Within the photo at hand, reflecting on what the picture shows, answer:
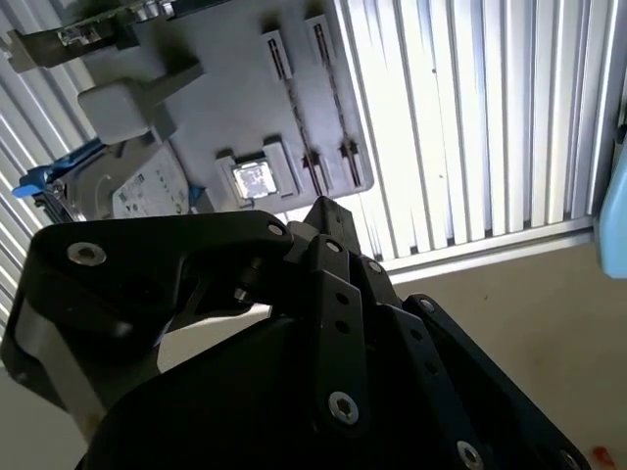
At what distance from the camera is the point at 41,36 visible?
22.0cm

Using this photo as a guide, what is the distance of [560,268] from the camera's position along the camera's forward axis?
440mm

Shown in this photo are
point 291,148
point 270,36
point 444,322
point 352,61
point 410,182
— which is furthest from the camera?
point 410,182

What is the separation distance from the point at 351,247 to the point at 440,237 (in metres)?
0.307

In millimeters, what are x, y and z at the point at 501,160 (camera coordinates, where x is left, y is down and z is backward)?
(-179, -71, -366)

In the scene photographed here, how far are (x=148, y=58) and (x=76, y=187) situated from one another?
0.470ft

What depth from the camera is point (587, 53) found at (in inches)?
12.40

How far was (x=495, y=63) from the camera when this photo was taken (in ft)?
1.049

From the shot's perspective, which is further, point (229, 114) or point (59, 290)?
point (229, 114)

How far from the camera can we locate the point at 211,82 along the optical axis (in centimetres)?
32.4

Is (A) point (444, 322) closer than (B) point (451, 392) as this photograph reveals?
No

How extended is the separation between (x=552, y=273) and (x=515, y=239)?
78 millimetres

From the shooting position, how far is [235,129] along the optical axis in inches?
13.60

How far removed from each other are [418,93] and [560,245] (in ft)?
0.776

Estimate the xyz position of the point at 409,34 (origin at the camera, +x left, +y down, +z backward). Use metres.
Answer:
(-0.078, -0.160, -0.309)

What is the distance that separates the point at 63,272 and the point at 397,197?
349 mm

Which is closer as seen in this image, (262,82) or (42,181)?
(42,181)

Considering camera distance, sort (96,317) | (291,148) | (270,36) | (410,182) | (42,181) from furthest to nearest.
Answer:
(410,182) → (291,148) → (270,36) → (42,181) → (96,317)

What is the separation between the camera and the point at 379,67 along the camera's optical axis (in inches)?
12.70

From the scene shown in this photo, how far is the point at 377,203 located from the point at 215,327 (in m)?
0.257

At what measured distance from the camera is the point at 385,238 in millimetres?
415

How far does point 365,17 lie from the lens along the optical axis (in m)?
0.303

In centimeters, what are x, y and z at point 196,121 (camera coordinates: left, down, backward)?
(10.3, -10.0, -34.2)
